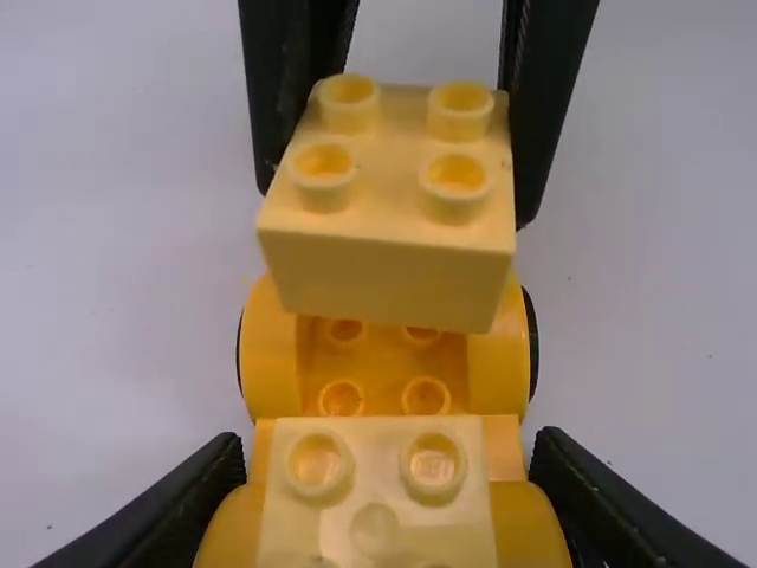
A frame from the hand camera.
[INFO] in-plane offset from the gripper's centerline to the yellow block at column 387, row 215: 0.1cm left and 5.5cm up
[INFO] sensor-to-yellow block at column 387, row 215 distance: 5.9cm
